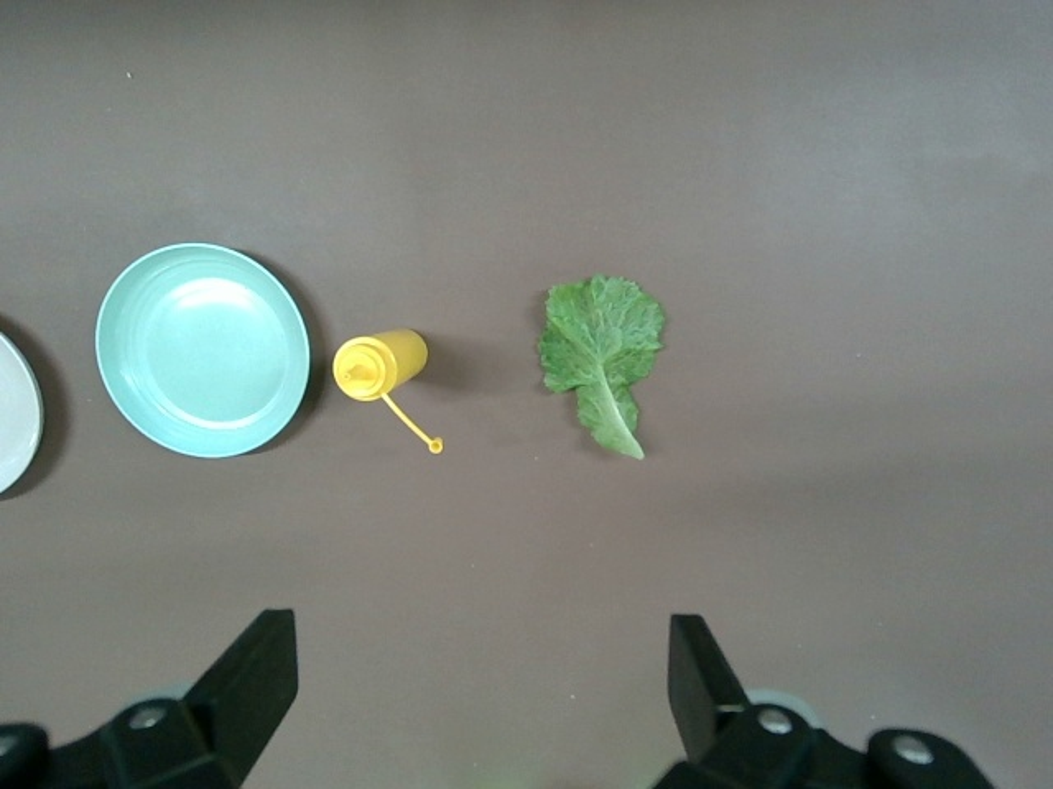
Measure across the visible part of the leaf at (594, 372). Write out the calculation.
Real span ≈ 14.0 cm
Endpoints: (585, 427), (612, 278)
Span in pixels = sqrt((612 - 585)^2 + (427 - 278)^2) = 151 px
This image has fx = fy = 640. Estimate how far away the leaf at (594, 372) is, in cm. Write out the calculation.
Depth = focal length * real span / span in pixels = 640 * 14.0 / 151 = 59.3 cm
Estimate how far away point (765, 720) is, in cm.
10.3
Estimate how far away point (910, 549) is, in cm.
63.4
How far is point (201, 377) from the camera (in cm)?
60.7
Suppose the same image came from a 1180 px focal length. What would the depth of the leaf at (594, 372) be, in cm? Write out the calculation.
Depth = focal length * real span / span in pixels = 1180 * 14.0 / 151 = 109.4 cm
